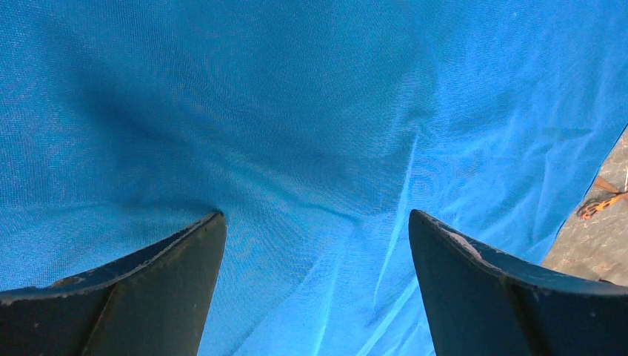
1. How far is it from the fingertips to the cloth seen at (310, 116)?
~0.047 m
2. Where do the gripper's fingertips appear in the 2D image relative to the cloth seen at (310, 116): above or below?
below
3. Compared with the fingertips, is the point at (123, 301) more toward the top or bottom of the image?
bottom
